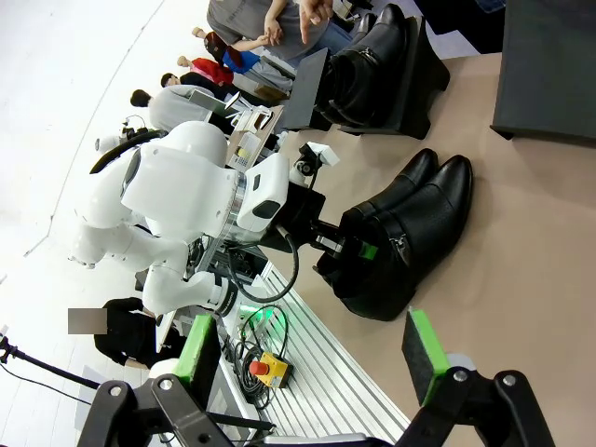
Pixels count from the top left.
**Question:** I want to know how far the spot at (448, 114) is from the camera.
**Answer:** Around 54.3 centimeters.

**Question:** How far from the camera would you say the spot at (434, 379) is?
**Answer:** The depth is 9.5 centimeters.

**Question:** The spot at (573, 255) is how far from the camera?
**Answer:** 28.2 centimeters, roughly.

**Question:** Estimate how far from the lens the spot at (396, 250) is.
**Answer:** Depth: 42.3 centimeters.

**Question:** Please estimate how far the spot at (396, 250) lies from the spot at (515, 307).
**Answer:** It's about 17.0 centimeters.

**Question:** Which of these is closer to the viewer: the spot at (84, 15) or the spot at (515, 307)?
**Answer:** It's the spot at (515, 307).

